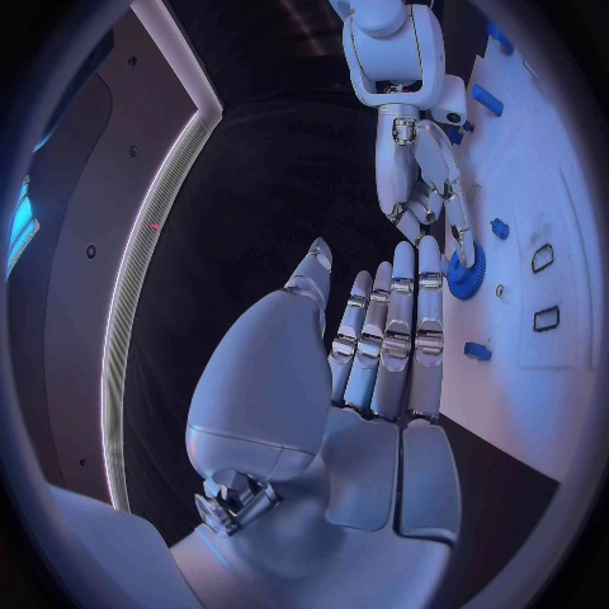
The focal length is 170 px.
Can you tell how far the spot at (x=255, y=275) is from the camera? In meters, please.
0.761
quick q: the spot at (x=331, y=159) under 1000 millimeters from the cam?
yes
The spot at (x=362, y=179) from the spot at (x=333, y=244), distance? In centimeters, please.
31.3
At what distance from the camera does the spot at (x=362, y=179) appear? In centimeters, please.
72.1
